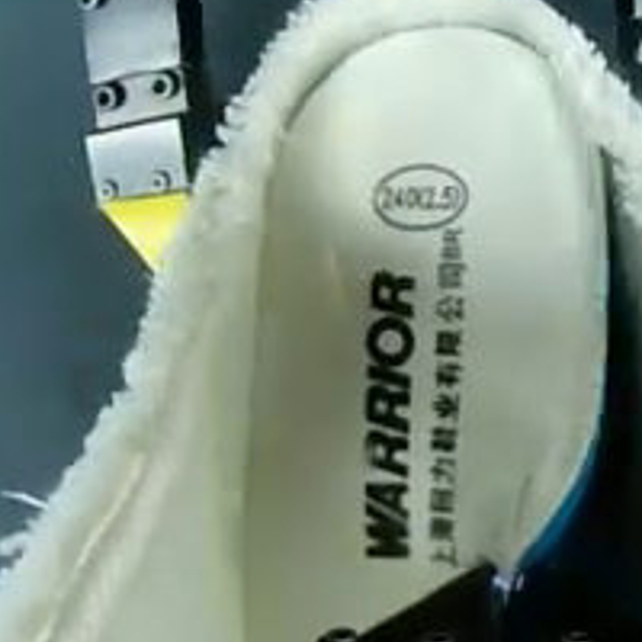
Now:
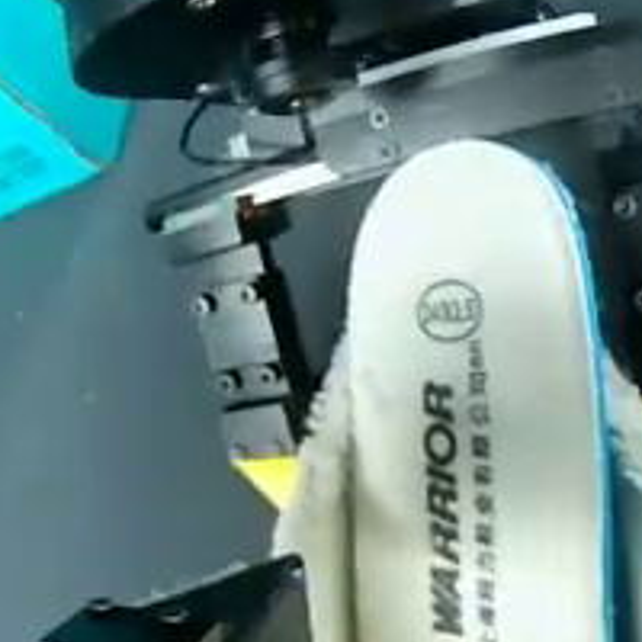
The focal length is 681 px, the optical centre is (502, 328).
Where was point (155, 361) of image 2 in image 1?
[12, 120]
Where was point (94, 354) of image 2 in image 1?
out of view
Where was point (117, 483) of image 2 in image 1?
out of view
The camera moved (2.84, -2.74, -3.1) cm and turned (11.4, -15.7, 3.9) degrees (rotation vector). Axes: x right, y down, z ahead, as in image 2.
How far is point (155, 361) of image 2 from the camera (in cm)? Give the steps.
Same point in image 1: (12, 120)
Lens distortion: too large to triangulate
Estimated depth ≈ 21.1 cm
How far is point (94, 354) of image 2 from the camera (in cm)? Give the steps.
Same point in image 1: out of view, so can't triangulate
Estimated depth ≈ 21.8 cm
